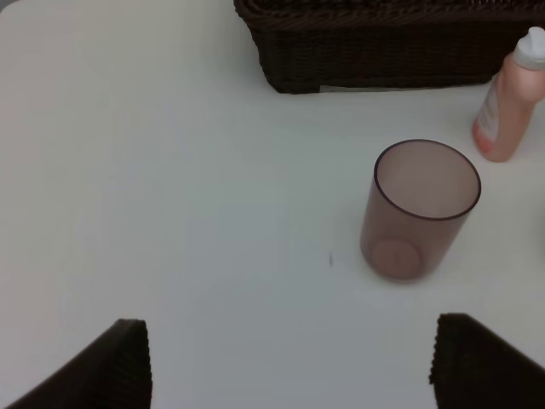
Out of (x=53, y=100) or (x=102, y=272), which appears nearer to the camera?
(x=102, y=272)

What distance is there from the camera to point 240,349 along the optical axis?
371 mm

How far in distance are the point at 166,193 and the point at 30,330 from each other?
150mm

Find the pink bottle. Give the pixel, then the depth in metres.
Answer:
(508,102), 0.430 metres

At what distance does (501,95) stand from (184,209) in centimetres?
28.3

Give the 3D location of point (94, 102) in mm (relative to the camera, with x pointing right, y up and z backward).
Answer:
(-182, 105, -517)

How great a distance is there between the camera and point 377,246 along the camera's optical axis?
0.375m

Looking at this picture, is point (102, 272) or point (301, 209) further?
point (301, 209)

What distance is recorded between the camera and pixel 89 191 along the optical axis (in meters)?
0.452

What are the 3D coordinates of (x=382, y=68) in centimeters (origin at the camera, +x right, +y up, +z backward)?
(10.2, 13.6, -50.4)

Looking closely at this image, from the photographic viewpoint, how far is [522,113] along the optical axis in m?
0.431

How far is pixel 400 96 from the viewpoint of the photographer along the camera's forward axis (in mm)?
529

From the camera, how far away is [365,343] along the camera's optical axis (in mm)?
374

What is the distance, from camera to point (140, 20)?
1.954 feet

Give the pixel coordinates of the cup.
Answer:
(420, 209)

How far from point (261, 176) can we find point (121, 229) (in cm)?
12.8

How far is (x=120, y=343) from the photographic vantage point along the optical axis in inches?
4.10

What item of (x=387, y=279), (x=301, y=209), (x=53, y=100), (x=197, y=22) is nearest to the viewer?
(x=387, y=279)

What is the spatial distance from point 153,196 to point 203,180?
4.5 centimetres
